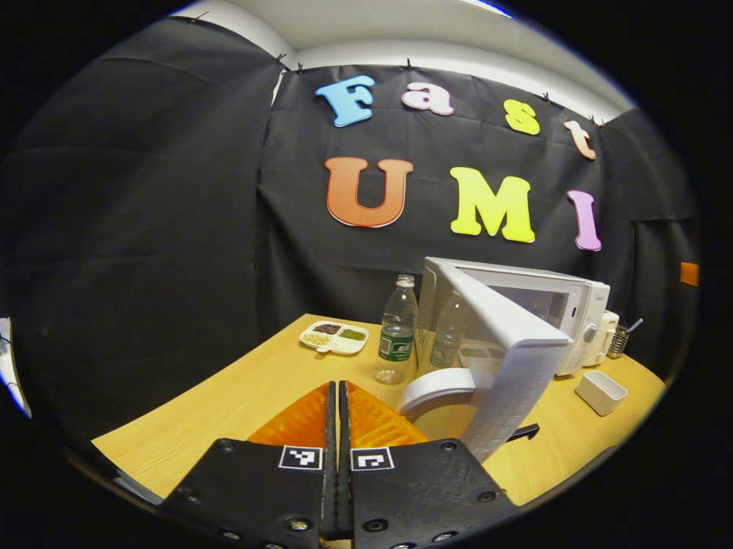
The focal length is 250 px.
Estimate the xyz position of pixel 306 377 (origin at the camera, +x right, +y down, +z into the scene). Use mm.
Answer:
(-103, 208, 386)

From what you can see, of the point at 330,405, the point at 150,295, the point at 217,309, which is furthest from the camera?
the point at 217,309

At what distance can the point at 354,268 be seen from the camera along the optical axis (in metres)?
0.81

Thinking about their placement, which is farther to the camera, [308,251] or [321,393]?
[308,251]

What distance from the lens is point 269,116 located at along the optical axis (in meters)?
0.71

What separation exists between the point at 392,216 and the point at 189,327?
762 mm

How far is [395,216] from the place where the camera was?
0.81m

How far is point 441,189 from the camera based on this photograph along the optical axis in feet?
2.65

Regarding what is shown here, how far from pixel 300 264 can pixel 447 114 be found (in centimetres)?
92.2

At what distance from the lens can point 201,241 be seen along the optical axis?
0.58 metres

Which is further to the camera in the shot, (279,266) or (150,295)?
(279,266)

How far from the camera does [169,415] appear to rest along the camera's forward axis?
188 millimetres

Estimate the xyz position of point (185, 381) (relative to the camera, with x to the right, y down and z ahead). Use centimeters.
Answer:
(-55.2, 38.0, 52.9)

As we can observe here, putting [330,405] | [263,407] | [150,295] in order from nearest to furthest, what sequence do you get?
[330,405] → [263,407] → [150,295]

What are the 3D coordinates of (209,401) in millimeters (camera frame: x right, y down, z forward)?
(-223, 211, 254)

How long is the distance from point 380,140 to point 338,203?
33.9 cm

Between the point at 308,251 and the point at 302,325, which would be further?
the point at 308,251

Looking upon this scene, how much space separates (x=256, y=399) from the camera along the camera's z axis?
292mm

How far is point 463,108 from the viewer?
29.83 inches

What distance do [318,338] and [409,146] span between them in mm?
820

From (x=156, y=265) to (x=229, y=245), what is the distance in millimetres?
247

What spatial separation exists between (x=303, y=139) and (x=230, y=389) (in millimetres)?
917

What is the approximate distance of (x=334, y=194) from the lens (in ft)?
2.60
